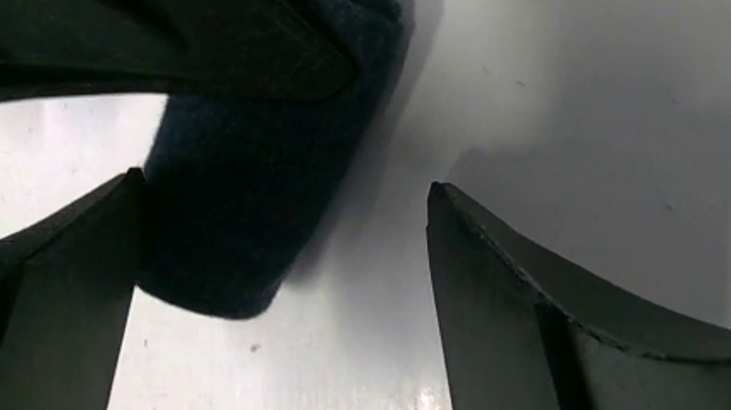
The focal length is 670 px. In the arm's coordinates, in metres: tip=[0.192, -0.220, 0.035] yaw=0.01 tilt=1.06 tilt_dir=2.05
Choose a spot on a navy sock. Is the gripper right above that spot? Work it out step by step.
Navy sock: pixel (245, 177)
Spot straight below the gripper: (299, 191)
Gap right in the image ≈ -0.008 m
Gap up in the image ≈ 0.003 m
Image right, in the arm's axes = (cos(yaw), sin(yaw)) = (cos(0.01), sin(0.01)) = (1.000, 0.010)
Image up, in the arm's axes = (-sin(yaw), cos(yaw)) = (-0.010, 1.000)
Move = gap right × image right + gap up × image up = -0.008 × (1.000, 0.010) + 0.003 × (-0.010, 1.000) = (-0.008, 0.003) m
Target = tip + move = (0.192, -0.220) + (-0.008, 0.003) = (0.184, -0.217) m
Length of the move = √((-0.008)² + 0.003²) = 0.009 m
Lined up (within 0.02 m)? 0.009 < 0.02, so yes
